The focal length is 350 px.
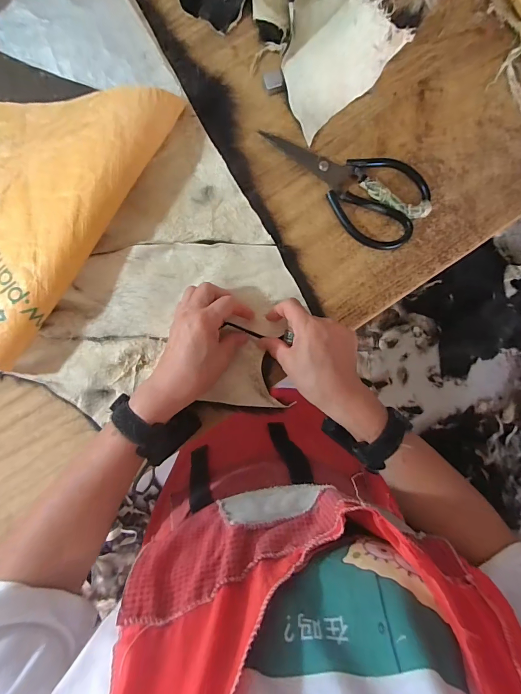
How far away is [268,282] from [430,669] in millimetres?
354

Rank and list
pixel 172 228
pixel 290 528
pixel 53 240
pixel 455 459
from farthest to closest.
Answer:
pixel 455 459 → pixel 172 228 → pixel 53 240 → pixel 290 528

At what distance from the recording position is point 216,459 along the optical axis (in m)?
0.59

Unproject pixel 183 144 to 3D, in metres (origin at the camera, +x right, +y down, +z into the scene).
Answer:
(-0.094, -0.247, 0.423)

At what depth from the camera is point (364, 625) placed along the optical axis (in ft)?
0.71

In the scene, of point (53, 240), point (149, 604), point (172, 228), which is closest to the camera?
point (149, 604)

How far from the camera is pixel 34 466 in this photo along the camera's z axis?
42.3cm

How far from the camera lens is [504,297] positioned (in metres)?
1.33

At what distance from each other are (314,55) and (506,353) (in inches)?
54.92

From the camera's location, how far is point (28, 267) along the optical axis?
37.9cm

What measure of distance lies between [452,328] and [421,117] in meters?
1.11

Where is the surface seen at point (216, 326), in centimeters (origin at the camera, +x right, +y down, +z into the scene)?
(-4.5, -2.1, 36.1)

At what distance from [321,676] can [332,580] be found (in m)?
0.06

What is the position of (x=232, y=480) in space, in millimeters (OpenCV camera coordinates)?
(-39, 187, 485)

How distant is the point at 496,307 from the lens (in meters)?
1.35

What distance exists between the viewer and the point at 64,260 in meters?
0.38

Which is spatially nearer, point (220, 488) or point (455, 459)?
point (220, 488)

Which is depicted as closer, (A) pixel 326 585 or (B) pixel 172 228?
(A) pixel 326 585

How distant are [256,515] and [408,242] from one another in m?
0.36

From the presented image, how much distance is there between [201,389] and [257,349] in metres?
0.10

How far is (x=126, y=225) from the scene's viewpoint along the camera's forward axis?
0.43 m

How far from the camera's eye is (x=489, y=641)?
21.0 centimetres

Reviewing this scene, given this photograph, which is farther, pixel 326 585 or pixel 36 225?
pixel 36 225
